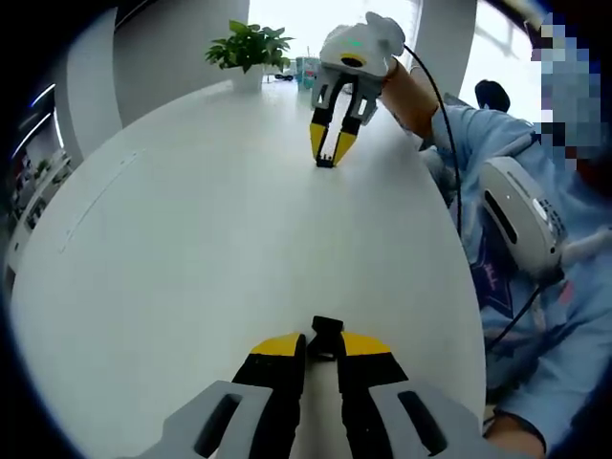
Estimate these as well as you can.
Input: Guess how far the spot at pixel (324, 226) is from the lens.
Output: About 18.2 cm.
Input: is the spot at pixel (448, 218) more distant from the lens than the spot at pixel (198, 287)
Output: Yes.
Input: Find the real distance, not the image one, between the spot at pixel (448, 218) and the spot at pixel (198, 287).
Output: About 27.1 cm.
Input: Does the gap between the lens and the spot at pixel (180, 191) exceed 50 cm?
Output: No.
